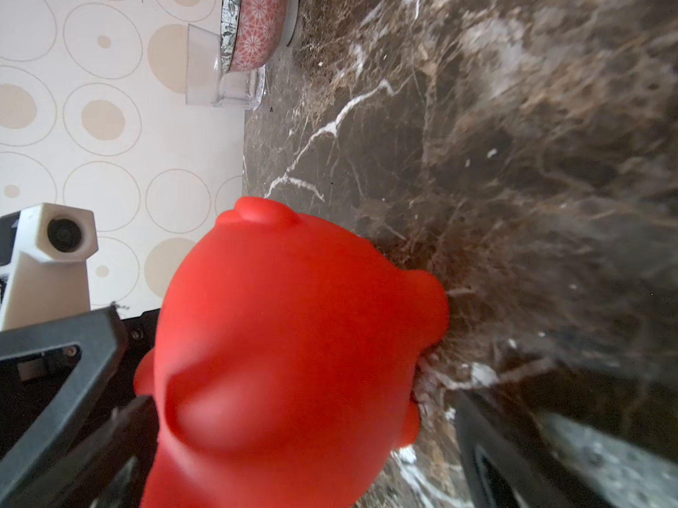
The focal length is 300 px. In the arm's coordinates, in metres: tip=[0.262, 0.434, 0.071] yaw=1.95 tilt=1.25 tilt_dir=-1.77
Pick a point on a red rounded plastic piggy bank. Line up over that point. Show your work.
Red rounded plastic piggy bank: pixel (261, 290)
Going straight down, the gripper lands at: (308, 408)
Error right in the image ≈ 0.000 m
Error up in the image ≈ 0.035 m
Image right, in the arm's axes = (cos(yaw), sin(yaw)) = (cos(1.95), sin(1.95)) = (-0.370, 0.929)
Image up, in the arm's axes = (-sin(yaw), cos(yaw)) = (-0.929, -0.370)
Move = error right * image right + error up * image up = 0.000 * (-0.370, 0.929) + 0.035 * (-0.929, -0.370) = (-0.033, -0.013) m
New position = tip + move = (0.262, 0.434) + (-0.033, -0.013) = (0.229, 0.421) m
Distance to move = sqrt((-0.033)^2 + (-0.013)^2) = 0.035 m
Lined up before moving (within 0.02 m)? 0.035 >= 0.02, so no
